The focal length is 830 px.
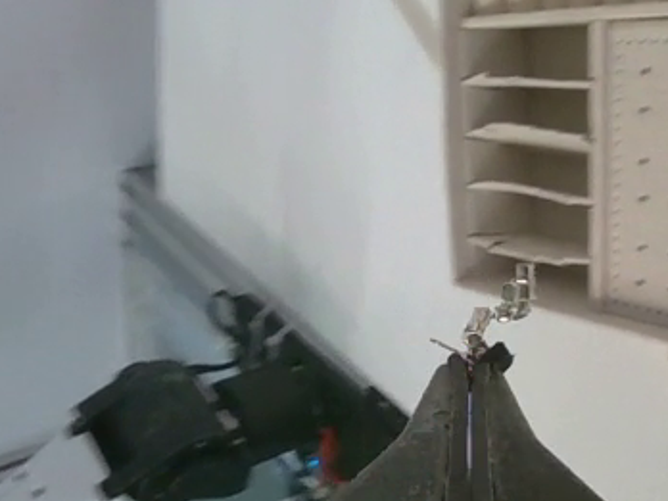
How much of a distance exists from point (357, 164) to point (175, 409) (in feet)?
0.604

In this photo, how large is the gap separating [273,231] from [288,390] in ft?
0.380

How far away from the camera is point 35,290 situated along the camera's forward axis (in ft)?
2.634

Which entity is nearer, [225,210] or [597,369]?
[597,369]

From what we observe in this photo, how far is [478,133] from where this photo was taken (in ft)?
1.019

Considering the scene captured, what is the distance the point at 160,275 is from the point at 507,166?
506 millimetres

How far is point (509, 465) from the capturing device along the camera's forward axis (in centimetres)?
9.3

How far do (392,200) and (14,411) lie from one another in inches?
20.66

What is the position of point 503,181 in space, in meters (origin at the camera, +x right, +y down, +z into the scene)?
(0.066, -0.027, 0.316)

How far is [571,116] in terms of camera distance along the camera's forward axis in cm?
28.2

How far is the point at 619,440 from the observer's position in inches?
14.90

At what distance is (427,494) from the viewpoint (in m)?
0.087

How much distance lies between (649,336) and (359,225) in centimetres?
28.4

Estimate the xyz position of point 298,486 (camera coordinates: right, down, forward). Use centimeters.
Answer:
(-2.5, 18.3, 64.9)

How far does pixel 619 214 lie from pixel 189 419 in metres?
0.328

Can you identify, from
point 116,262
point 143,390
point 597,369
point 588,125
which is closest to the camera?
point 588,125

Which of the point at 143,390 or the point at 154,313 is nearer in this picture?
the point at 143,390

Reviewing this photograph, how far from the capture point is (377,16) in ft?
1.527

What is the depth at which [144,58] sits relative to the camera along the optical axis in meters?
0.755

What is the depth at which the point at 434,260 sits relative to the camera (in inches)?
18.31

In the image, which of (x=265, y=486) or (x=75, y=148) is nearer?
(x=265, y=486)

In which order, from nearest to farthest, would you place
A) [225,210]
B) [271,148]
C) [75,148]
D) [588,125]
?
1. [588,125]
2. [271,148]
3. [225,210]
4. [75,148]

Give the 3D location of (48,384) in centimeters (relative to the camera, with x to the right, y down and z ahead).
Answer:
(-27.1, 13.2, 85.7)
